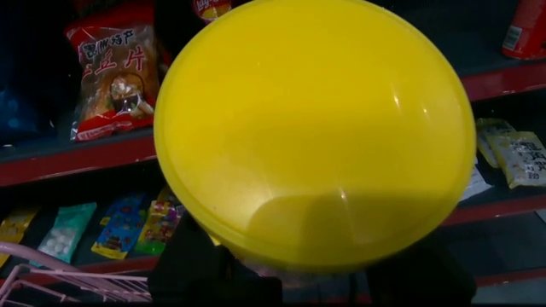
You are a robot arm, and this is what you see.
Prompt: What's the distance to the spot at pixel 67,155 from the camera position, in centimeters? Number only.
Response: 48.1

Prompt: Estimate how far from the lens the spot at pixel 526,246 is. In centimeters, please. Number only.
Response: 101.4

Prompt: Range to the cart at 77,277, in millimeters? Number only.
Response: 525

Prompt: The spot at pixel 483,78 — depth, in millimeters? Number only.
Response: 411

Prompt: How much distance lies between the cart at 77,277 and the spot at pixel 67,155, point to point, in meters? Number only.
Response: 0.238

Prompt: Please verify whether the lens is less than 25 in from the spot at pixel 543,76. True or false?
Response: true

